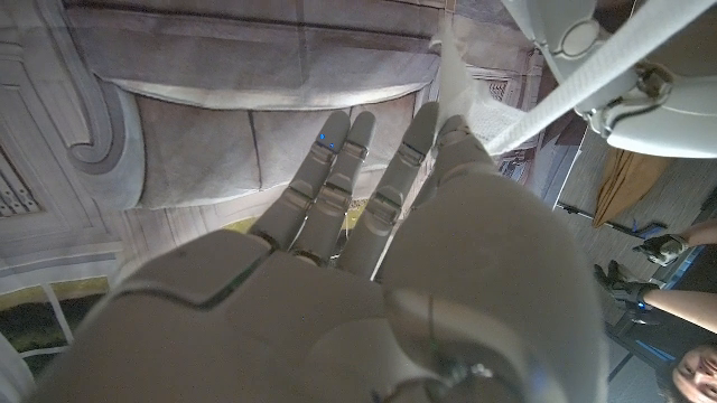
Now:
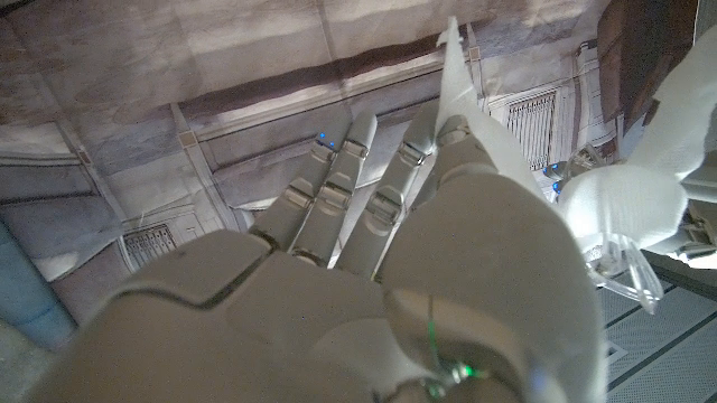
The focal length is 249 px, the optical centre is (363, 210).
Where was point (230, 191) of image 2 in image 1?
[97, 50]
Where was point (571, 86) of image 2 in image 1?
[519, 82]
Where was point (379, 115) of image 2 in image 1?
[336, 28]
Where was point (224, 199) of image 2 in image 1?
[85, 59]
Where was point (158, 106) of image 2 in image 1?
out of view
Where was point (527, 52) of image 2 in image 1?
[494, 28]
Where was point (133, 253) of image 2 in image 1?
out of view
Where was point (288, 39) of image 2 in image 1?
out of view
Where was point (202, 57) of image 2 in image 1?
out of view
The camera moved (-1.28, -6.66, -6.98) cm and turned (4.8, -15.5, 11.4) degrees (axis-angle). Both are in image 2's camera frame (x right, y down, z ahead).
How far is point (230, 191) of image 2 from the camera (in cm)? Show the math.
Same point in image 1: (97, 50)
Lens distortion: small, but non-square pixels can throw off triangulation
Depth by eye ~ 50.0 cm
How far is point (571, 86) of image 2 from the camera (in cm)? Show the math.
Same point in image 1: (519, 82)
Lens distortion: small, but non-square pixels can throw off triangulation
Depth by eye ~ 65.4 cm
